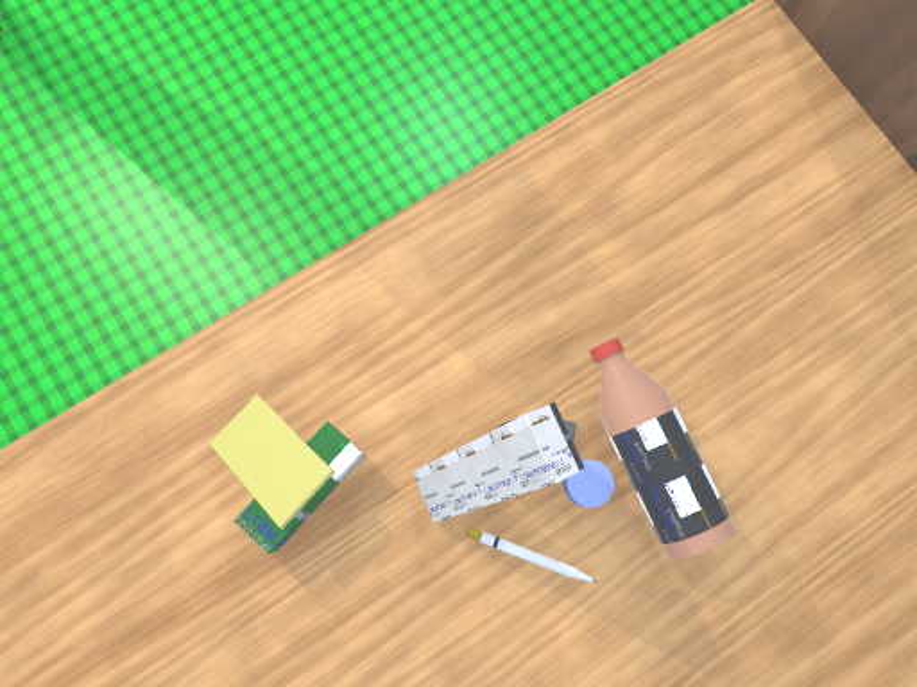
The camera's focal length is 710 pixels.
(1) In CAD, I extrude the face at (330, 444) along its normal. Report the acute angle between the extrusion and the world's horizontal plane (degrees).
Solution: 90°
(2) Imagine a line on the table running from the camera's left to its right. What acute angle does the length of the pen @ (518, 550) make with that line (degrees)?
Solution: 21°
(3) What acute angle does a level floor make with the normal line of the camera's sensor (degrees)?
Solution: 78°
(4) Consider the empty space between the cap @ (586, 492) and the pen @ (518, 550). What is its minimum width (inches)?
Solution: 2.1 inches
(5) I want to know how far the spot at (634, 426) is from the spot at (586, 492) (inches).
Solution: 3.2 inches
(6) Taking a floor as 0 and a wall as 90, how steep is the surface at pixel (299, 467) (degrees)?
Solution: 33°
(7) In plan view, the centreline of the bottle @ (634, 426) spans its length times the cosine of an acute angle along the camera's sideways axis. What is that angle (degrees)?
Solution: 66°
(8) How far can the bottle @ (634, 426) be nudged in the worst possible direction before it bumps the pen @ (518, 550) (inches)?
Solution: 2.6 inches
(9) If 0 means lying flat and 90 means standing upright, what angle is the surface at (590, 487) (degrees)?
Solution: 0°
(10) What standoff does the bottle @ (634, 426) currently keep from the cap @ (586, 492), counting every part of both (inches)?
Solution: 0.5 inches
